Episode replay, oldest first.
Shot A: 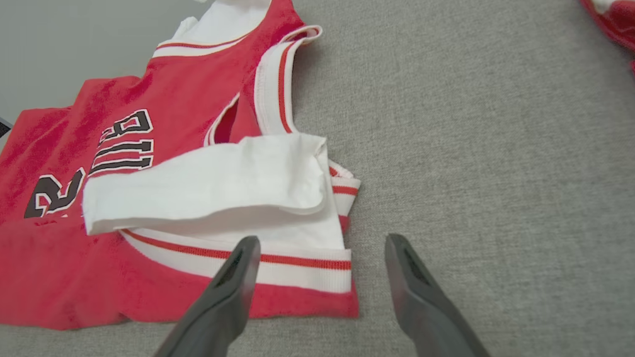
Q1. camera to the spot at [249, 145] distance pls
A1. The photo places the spot at [249, 145] at a depth of 14 cm.

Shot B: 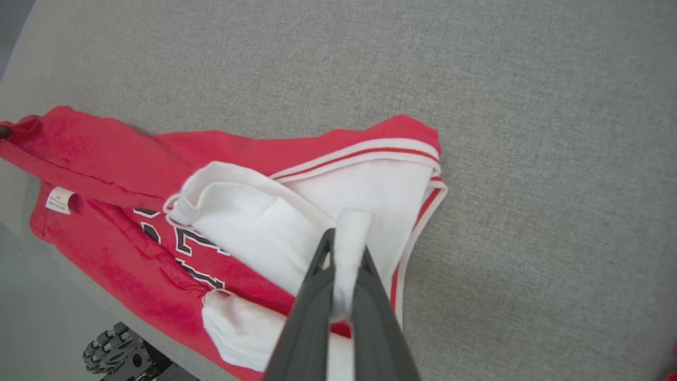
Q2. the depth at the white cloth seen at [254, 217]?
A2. From where the picture was taken, the white cloth seen at [254, 217] is about 14 cm away.

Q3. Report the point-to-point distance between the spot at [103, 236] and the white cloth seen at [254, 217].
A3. The Euclidean distance from the spot at [103, 236] to the white cloth seen at [254, 217] measures 18 cm.

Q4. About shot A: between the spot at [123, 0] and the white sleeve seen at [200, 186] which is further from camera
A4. Of the spot at [123, 0] and the white sleeve seen at [200, 186], the one with the larger depth is the spot at [123, 0].

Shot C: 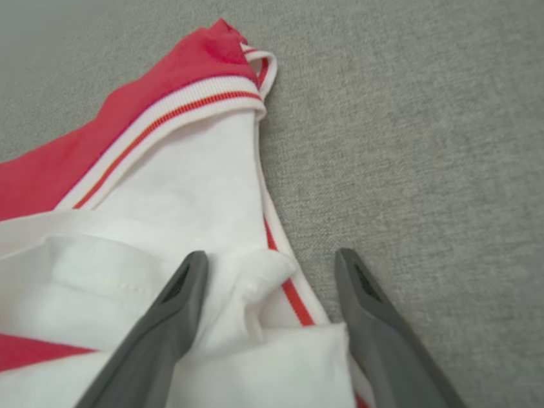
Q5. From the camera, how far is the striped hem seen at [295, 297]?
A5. The distance from the camera to the striped hem seen at [295, 297] is 9 cm.

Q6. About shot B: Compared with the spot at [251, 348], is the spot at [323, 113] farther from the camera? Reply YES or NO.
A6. YES

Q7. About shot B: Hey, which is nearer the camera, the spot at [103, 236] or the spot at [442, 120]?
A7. Comparing how far the spot at [103, 236] and the spot at [442, 120] are from the camera, the nearer is the spot at [442, 120].

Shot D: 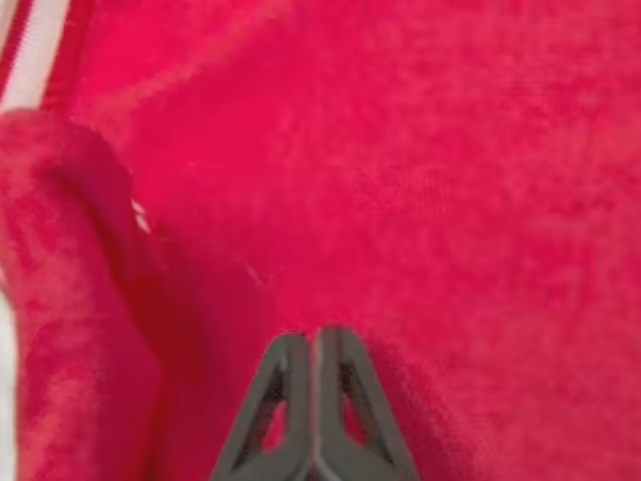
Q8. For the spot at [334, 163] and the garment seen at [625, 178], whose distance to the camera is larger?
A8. Between the spot at [334, 163] and the garment seen at [625, 178], the greater distance from the camera belongs to the spot at [334, 163].

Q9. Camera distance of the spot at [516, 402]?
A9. The distance between the lens and the spot at [516, 402] is 10 cm.

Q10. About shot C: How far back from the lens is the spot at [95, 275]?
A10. By my estimate, the spot at [95, 275] is 10 cm from the camera.

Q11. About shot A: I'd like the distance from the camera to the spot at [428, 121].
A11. The spot at [428, 121] appears at a camera distance of 16 cm.

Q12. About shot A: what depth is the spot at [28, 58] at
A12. The z-distance from the camera to the spot at [28, 58] is 76 cm.

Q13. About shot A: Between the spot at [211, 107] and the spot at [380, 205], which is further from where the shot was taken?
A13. Comparing the spot at [380, 205] with the spot at [211, 107], the object at greater depth is the spot at [211, 107].

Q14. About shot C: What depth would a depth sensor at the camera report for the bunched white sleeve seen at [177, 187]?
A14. The camera is separated from the bunched white sleeve seen at [177, 187] by 11 cm.

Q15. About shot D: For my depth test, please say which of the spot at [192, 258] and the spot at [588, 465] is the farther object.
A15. In terms of distance to the camera, between the spot at [192, 258] and the spot at [588, 465] the larger belongs to the spot at [192, 258].

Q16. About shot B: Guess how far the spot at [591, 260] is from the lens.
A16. The distance from the camera to the spot at [591, 260] is 14 cm.

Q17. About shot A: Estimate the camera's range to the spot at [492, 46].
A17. Looking through the camera, the spot at [492, 46] is about 17 cm away.

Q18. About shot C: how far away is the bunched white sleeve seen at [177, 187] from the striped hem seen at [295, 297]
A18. From the striped hem seen at [295, 297] to the bunched white sleeve seen at [177, 187] it is 6 cm.

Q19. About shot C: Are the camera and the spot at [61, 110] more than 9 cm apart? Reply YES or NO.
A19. YES

